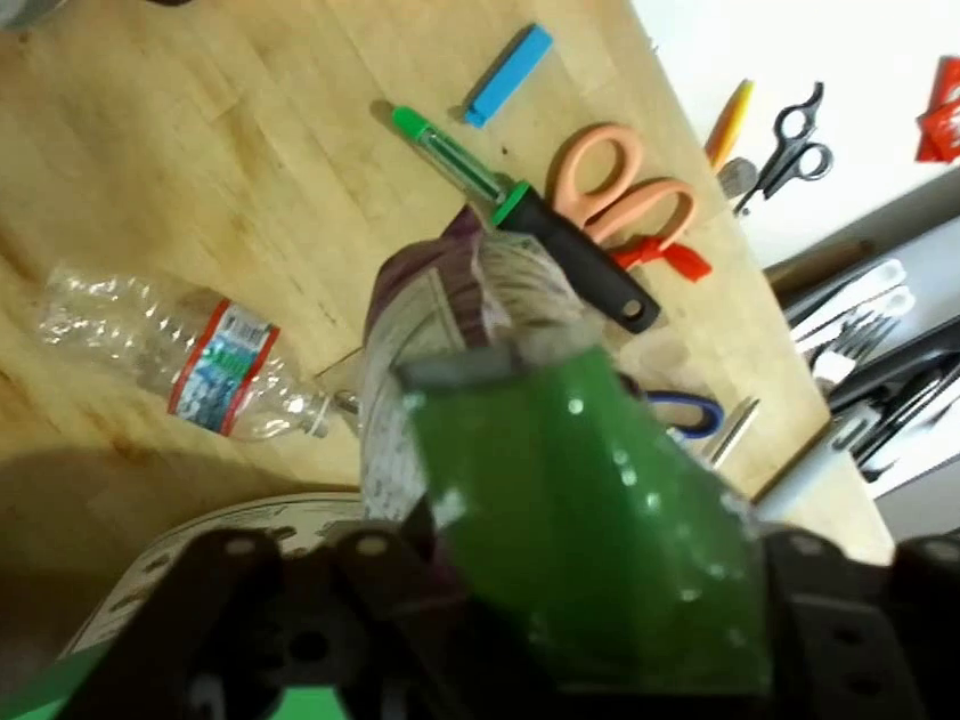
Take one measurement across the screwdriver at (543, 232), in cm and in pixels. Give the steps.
Physical size ≈ 19.2 cm
Edge pixels: (398, 107), (651, 326)
Apparent size = √((651 − 398)² + (326 − 107)²) = 335 px
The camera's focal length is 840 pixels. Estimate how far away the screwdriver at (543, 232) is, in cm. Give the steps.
Distance from the camera = focal length × physical size ÷ apparent size = 840 × 19.2 ÷ 335 = 48.1 cm
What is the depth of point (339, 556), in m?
0.12
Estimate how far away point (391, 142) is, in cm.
48.5
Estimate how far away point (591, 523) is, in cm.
10.5
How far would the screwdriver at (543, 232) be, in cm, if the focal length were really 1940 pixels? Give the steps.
Distance from the camera = focal length × physical size ÷ apparent size = 1940 × 19.2 ÷ 335 = 111.2 cm
